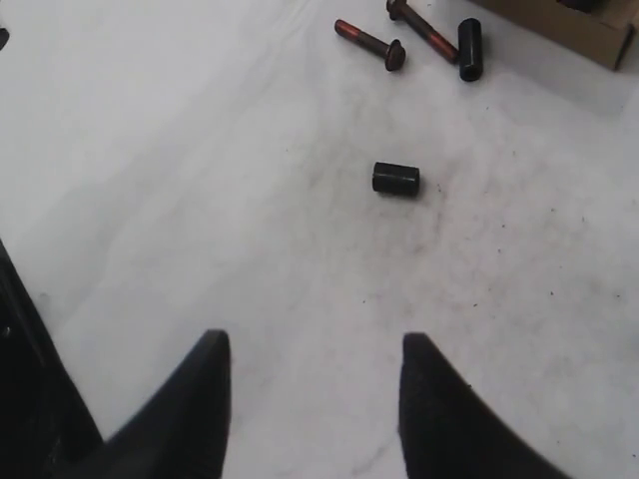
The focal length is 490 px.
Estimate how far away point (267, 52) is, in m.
0.394
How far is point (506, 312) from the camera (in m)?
0.279
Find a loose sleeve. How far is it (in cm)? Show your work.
Pixel: (396, 180)
Endpoints: (373, 176), (419, 183)
Apparent size = √((419 - 373)² + (183 - 176)²) = 47 px
Actual size ≈ 3.0 cm
Distance = focal length · actual size / apparent size = 490 · 3.0 / 47 = 31.3 cm
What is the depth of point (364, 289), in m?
0.317
